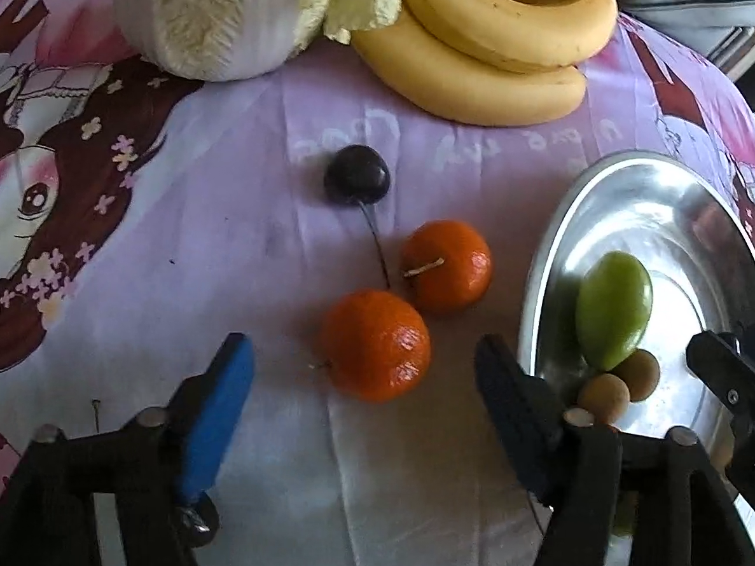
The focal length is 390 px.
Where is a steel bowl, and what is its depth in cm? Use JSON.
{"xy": [555, 248], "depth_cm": 14.4}
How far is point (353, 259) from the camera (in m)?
0.163
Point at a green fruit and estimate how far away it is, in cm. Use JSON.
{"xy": [614, 311], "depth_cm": 14.1}
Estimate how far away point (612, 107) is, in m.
0.231
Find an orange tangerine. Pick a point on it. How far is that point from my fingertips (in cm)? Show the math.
Where the fingertips would meet: pixel (361, 341), depth ~ 13.1 cm
Orange tangerine: pixel (375, 345), depth ~ 12.5 cm
Forward = object depth - fingertip depth = 12.5 - 13.1 = -0.6 cm
Right of the fingertips ~ 0.5 cm
Down from the fingertips ~ 0.0 cm
Straight-line distance = sqrt(forward**2 + right**2 + down**2) = sqrt((-0.6)**2 + 0.5**2 + 0.0**2) = 0.8 cm
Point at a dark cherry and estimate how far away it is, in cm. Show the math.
Pixel: (356, 175)
Opposite edges: (324, 175), (390, 175)
Span in pixels = 390 - 324 = 66 px
Physical span ~ 2.8 cm
Depth = focal length * physical span / span in pixels = 390 * 2.8 / 66 = 16.5 cm
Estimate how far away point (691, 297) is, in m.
0.185
